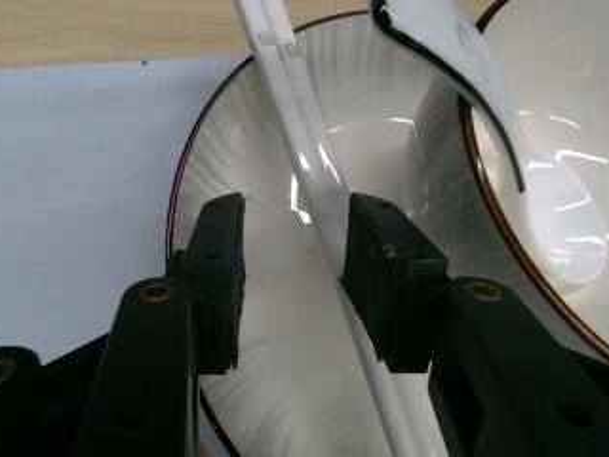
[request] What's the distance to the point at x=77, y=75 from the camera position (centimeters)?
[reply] 14.7
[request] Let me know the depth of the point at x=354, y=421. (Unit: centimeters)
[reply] 13.0
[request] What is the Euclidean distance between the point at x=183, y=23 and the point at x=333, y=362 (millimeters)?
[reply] 158
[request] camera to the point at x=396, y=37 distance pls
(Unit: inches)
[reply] 2.9
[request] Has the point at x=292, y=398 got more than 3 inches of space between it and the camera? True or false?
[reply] true
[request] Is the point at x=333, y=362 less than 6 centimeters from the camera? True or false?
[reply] false
